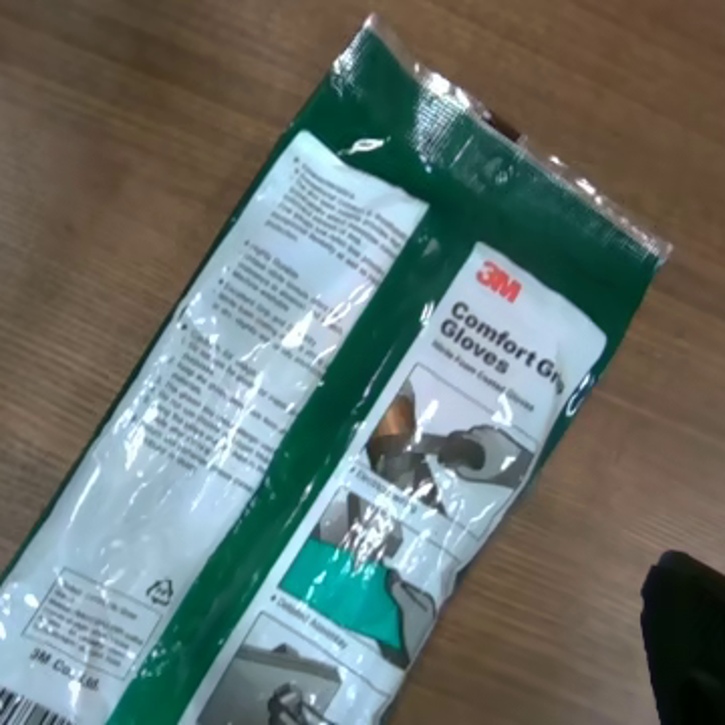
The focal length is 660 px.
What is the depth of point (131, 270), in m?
0.219
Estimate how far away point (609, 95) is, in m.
0.250
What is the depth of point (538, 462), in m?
0.234
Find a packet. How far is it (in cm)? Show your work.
Location: (361, 421)
Endpoints: (137, 365), (462, 575)
Apparent size = √((462 - 137)² + (575 - 365)²) = 387 px
True size ≈ 13.0 cm
Distance = focal length × true size / apparent size = 660 × 13.0 / 387 = 22.2 cm
